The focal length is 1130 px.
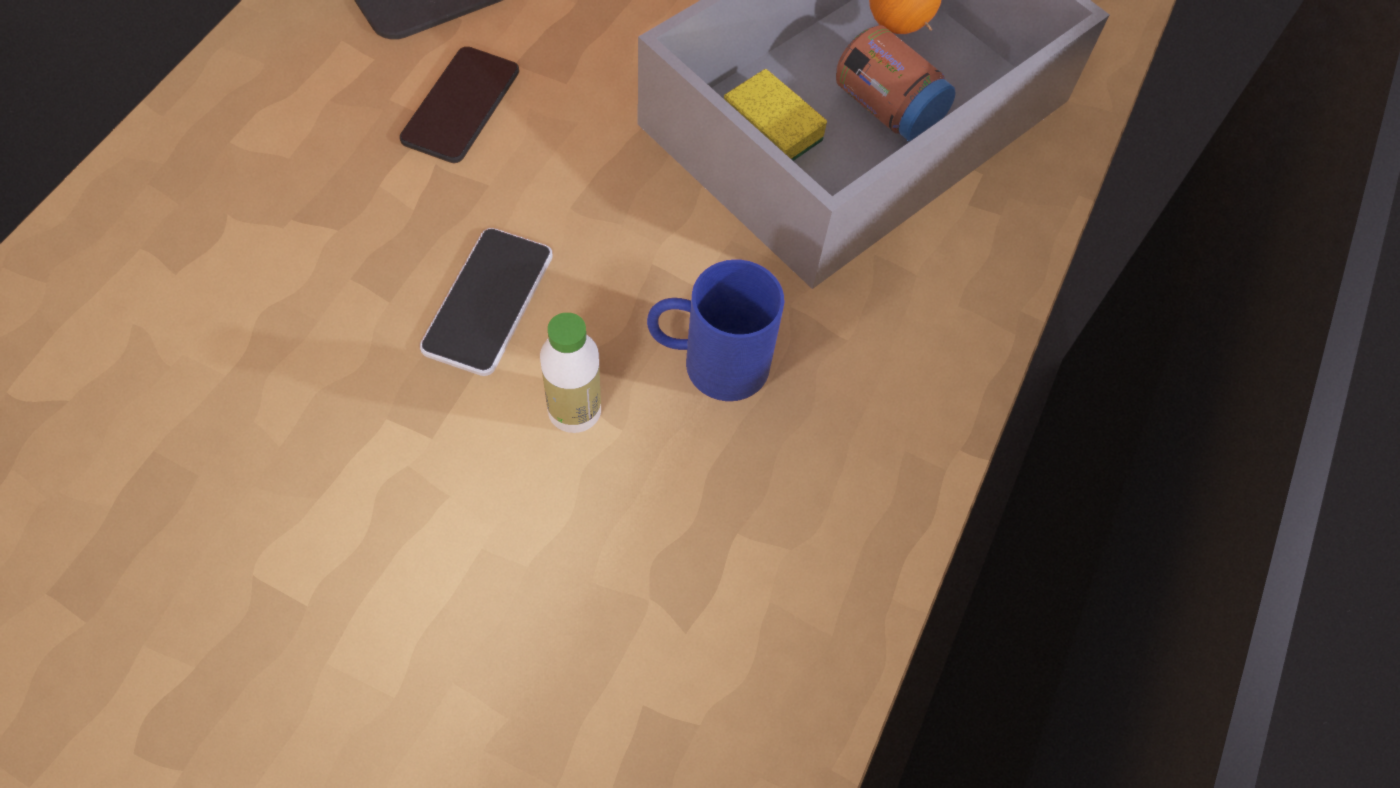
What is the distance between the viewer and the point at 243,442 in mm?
969

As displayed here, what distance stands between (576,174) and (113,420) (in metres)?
0.476

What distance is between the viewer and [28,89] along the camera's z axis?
2293mm

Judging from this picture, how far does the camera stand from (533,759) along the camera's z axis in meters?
0.858

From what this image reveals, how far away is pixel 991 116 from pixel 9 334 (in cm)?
91.9

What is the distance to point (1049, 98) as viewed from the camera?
115.7 cm

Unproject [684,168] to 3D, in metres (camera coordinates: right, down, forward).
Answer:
(-0.016, -0.226, 1.135)

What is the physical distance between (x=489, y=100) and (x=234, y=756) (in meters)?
0.661

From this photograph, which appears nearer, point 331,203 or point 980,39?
point 331,203

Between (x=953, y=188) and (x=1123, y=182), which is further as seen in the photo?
(x=1123, y=182)

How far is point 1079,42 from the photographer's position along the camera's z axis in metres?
1.097

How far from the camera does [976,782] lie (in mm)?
1192

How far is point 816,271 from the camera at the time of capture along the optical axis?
1.049 meters

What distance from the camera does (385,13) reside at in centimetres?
120.0

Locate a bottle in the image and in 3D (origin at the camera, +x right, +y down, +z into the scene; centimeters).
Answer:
(571, 374), at (-10.3, -1.6, 90.3)

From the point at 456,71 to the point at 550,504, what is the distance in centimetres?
49.3

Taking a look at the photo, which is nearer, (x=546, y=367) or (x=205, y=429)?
(x=546, y=367)

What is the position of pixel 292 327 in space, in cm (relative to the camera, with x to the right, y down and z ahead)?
(-36.9, -6.0, 102.5)
